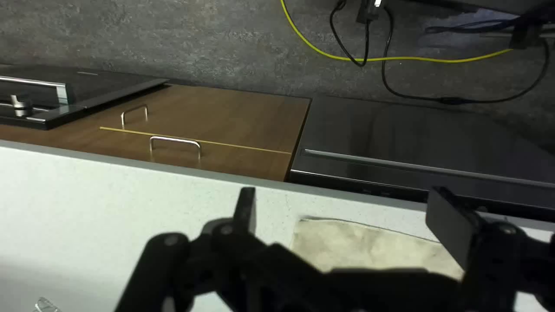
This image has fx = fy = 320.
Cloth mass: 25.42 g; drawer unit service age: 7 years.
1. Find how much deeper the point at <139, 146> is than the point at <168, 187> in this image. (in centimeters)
approximately 11.9 centimeters
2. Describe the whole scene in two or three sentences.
A black gripper reaches over a pale countertop where a beige cloth lies. Beyond it are brown wood-look drawers with metal handles, set between dark appliance-like units. Yellow and black cables run across the dark grey floor or wall behind them.
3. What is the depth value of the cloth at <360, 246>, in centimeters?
approximately 51.1 centimeters
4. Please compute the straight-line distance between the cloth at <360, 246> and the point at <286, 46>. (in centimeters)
approximately 95.0 centimeters
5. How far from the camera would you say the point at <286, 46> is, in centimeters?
approximately 125.6 centimeters
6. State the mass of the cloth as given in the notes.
25.42 g
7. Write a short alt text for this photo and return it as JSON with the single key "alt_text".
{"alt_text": "A robot gripper above a white surface with a beige cloth, facing brown drawers and black appliances."}
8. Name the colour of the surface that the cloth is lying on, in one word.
White
